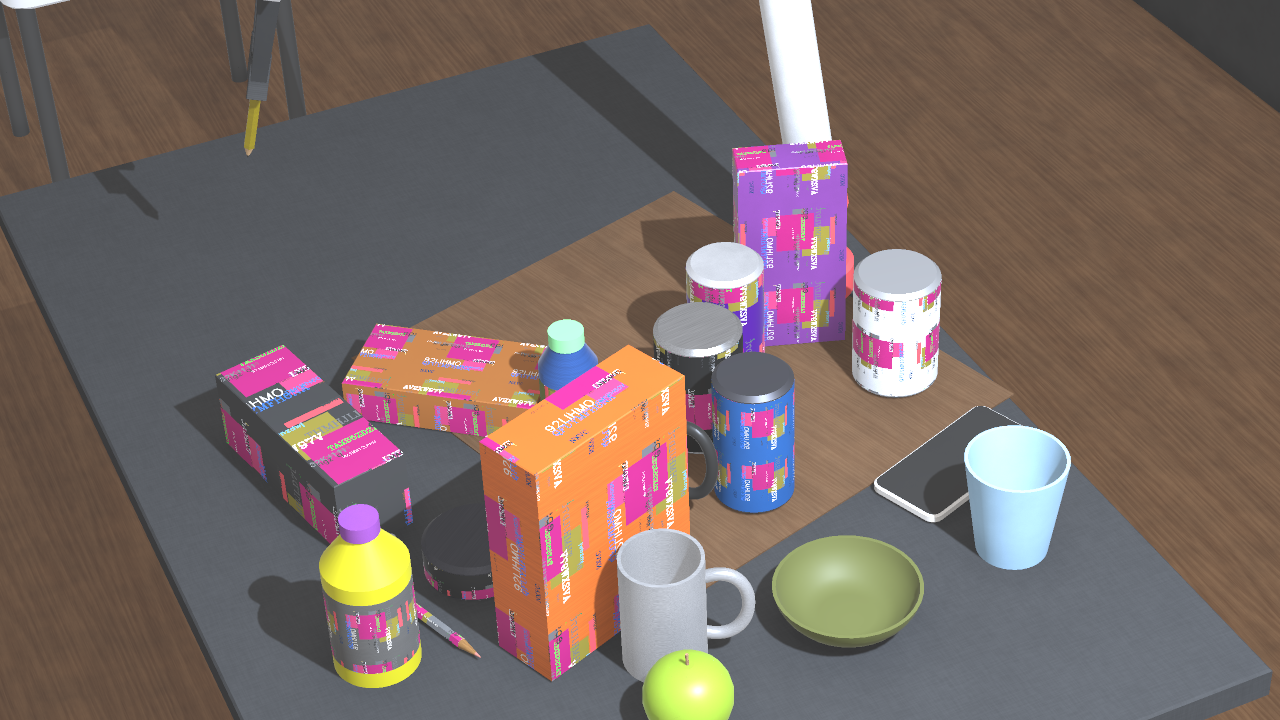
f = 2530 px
Estimate how far from the lens the box at column 442, row 380 is. Roughly is fine. Approximately 2.2 m.
How much distance separates the camera from the phone at column 938, row 468? Roughly is fine. Approximately 2.1 m.
Estimate how far from the lens the can at column 896, row 323 is. Roughly is fine. Approximately 2.1 m.
What's the distance between the box at column 442, row 380 and the can at column 896, row 323? Roughly is fine. Approximately 0.4 m.
Give me the range from the camera to the point at column 729, row 180. Roughly is fine. Approximately 2.5 m.
Please tell me the depth of the point at column 865, row 232 as seen from the camera. Roughly is fine. Approximately 3.9 m.
Guess how far the point at column 167, row 361 is from the lens. Roughly is fine. Approximately 2.3 m.
If you stretched a string from the point at column 729, row 180 straight to the phone at column 938, row 468, how long would it be? Roughly is fine. Approximately 0.5 m.
